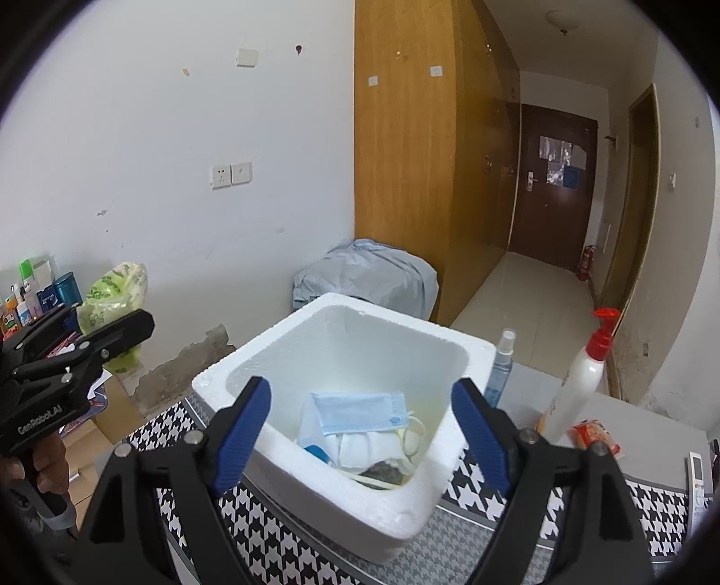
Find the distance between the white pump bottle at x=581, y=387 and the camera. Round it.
20 cm
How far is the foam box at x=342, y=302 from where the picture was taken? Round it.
27 cm
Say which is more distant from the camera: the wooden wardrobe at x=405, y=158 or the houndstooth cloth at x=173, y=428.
the wooden wardrobe
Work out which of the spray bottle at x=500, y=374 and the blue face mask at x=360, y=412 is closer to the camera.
the blue face mask
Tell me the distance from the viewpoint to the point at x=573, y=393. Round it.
21 cm
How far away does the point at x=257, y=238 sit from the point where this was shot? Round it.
112 cm
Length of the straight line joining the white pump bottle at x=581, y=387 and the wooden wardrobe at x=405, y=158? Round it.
131 cm
